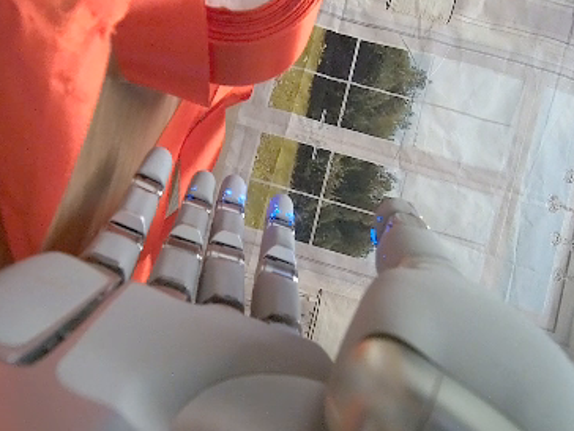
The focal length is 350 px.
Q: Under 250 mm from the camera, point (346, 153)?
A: No.
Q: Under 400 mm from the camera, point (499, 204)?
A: No.
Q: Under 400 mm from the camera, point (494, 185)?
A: No.
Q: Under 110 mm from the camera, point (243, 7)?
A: No.
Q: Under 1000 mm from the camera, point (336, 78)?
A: Yes.
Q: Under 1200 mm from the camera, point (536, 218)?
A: Yes.
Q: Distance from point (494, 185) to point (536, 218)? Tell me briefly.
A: They're about 89 mm apart.
